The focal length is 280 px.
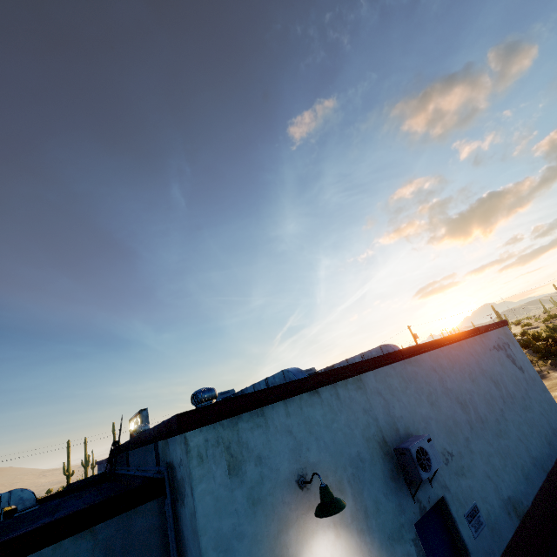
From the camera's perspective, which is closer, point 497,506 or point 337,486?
point 337,486

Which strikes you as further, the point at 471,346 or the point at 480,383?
the point at 471,346

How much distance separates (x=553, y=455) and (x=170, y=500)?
36.9 feet

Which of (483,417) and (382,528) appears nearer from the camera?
(382,528)

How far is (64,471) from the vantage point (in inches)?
2197

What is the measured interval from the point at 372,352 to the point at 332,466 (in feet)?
25.3

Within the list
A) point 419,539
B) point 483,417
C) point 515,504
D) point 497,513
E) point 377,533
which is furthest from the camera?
point 483,417

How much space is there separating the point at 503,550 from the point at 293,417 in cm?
549

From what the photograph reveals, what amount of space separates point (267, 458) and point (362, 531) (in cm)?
199

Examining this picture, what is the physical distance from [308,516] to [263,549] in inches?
31.5

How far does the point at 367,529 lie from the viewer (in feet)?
14.7

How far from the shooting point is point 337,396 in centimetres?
544

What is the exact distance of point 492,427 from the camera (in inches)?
299

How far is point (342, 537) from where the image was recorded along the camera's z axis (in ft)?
13.8

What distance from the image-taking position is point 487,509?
19.8 ft

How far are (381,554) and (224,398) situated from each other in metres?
8.53

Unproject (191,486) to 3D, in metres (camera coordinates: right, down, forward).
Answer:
(-1.11, 2.67, 3.58)

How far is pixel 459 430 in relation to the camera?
6.84 metres

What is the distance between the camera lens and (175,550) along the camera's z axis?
12.5ft

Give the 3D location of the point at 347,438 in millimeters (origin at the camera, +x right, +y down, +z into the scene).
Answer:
(1268, 2928, 5105)

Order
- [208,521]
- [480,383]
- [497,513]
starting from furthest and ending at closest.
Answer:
1. [480,383]
2. [497,513]
3. [208,521]

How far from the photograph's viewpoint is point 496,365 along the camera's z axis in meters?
9.52

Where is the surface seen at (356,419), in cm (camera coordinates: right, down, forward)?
(151, 273, 541)
